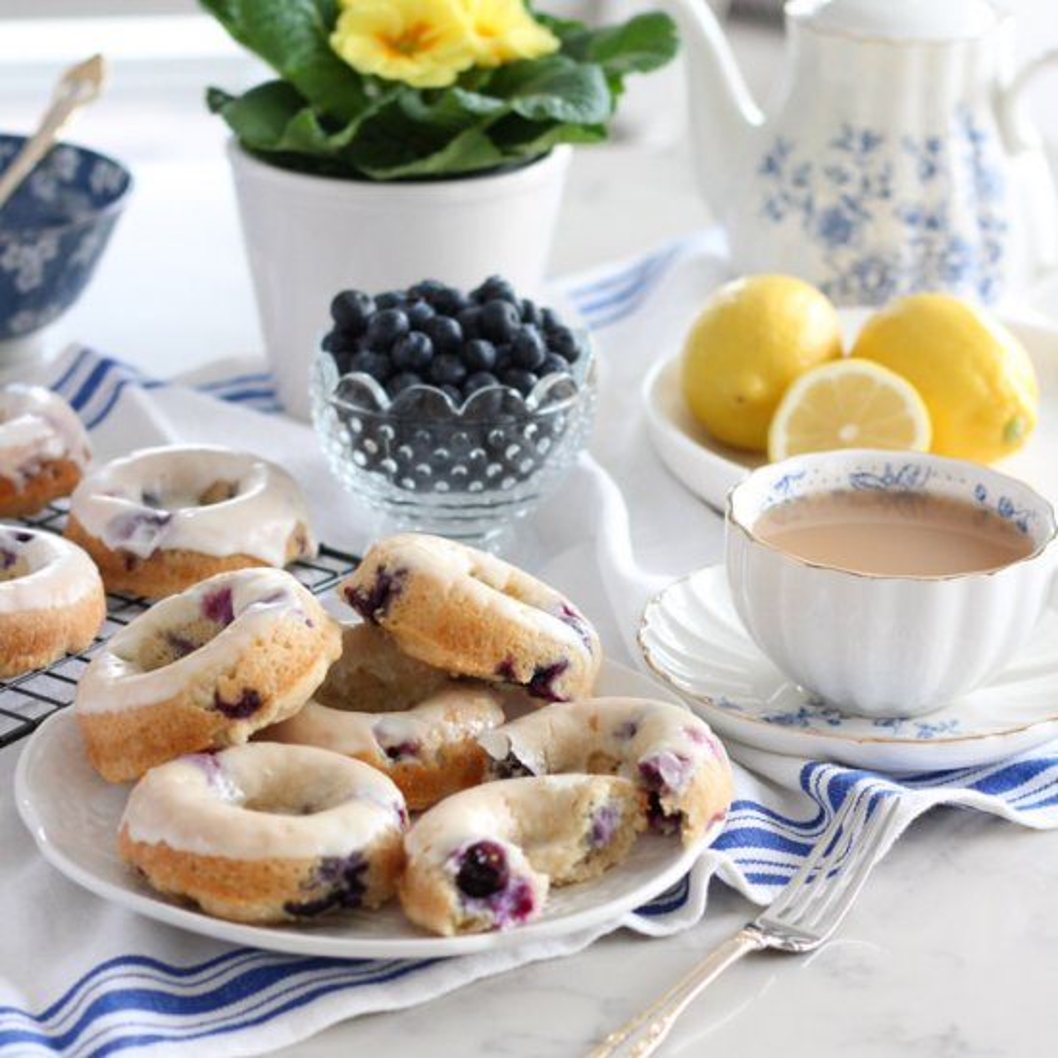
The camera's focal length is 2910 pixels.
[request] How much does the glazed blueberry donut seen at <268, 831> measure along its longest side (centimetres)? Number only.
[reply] 7.5
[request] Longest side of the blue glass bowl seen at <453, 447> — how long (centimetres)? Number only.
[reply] 8.9
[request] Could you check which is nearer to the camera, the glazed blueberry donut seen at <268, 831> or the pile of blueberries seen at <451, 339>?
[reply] glazed blueberry donut
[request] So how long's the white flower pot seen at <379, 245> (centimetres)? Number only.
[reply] 12.3
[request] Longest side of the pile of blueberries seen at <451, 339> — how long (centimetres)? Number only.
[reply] 8.8
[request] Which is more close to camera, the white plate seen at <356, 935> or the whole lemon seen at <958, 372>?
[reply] white plate
